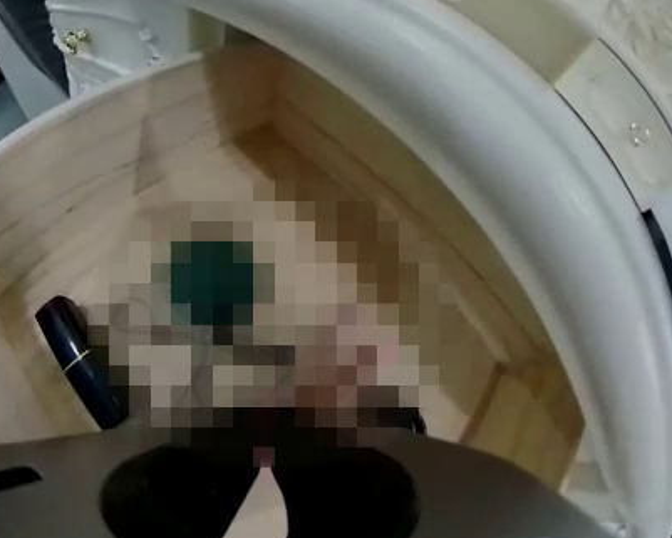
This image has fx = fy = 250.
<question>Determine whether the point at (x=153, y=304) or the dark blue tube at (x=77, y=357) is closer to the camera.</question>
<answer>The dark blue tube at (x=77, y=357), by the look of it.</answer>
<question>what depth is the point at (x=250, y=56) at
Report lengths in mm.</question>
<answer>About 125 mm.</answer>
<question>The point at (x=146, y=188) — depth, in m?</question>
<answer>About 0.133 m from the camera.</answer>
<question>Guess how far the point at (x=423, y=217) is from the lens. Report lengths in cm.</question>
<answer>It's about 17.1 cm away.</answer>
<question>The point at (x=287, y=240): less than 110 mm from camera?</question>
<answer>No.</answer>
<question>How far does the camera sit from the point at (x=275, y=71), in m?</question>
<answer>I'd estimate 0.153 m.</answer>
